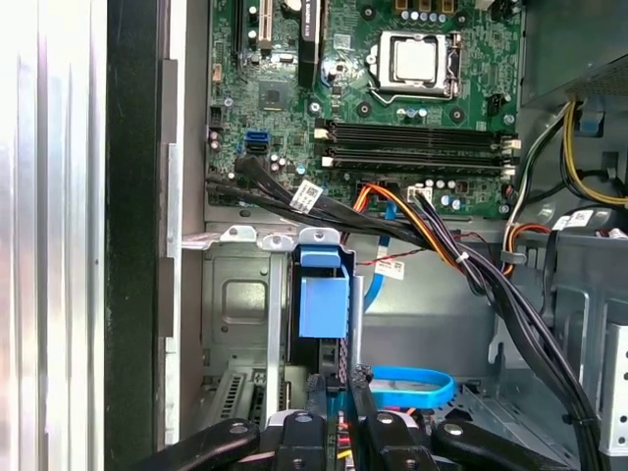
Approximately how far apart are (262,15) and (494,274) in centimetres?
24.6

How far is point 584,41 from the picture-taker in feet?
0.83

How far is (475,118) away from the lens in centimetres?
30.9

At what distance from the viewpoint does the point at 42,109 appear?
306 mm

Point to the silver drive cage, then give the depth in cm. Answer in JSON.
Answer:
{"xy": [274, 324], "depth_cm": 16.9}

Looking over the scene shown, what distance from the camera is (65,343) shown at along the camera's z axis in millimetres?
318

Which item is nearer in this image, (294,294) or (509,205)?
(294,294)

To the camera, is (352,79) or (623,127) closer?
(352,79)

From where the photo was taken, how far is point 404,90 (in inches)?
11.86

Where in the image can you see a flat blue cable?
(412, 378)

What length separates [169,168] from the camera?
0.15 metres

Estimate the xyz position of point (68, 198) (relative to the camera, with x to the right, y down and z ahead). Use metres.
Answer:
(-0.197, -0.034, 0.311)

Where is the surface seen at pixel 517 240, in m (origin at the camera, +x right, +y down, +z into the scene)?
(0.157, 0.000, 0.295)

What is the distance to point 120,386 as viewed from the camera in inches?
5.80

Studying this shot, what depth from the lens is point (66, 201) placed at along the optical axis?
0.31 m

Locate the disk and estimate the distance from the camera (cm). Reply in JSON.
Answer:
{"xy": [324, 299], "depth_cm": 16.8}

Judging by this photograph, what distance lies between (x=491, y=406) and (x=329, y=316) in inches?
8.56

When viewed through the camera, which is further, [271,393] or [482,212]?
[482,212]

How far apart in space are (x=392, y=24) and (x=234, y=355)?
0.29 meters

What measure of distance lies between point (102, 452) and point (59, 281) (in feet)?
0.70
